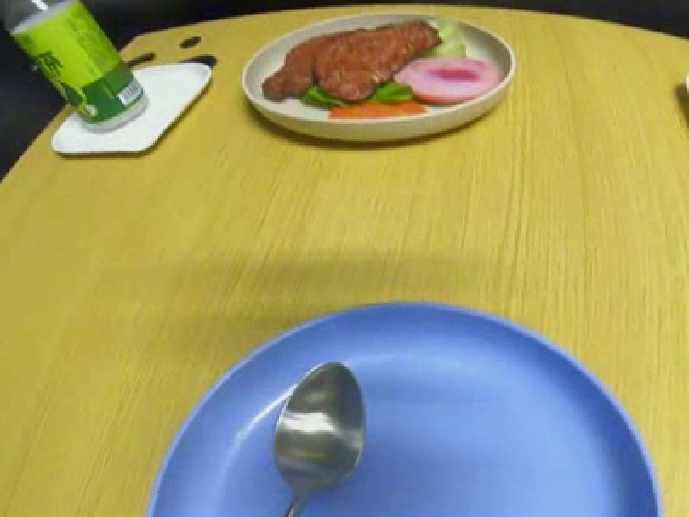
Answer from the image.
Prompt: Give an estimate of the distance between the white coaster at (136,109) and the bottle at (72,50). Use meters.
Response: The segment joining the white coaster at (136,109) and the bottle at (72,50) has a length of 0.096 m.

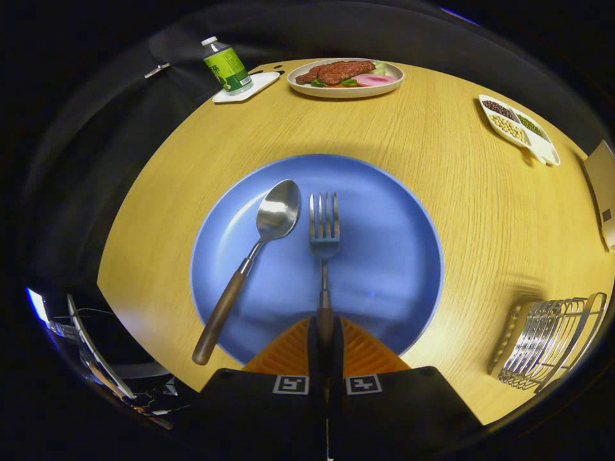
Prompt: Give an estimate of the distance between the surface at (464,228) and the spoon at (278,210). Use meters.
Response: The segment joining the surface at (464,228) and the spoon at (278,210) has a length of 0.170 m.

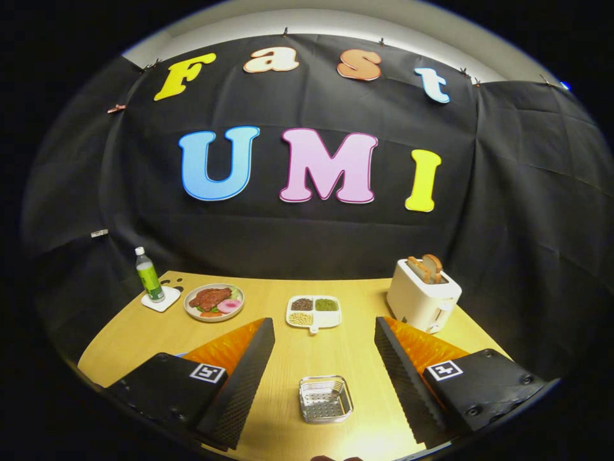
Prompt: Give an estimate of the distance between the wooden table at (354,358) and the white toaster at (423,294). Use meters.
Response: The segment joining the wooden table at (354,358) and the white toaster at (423,294) has a length of 0.225 m.

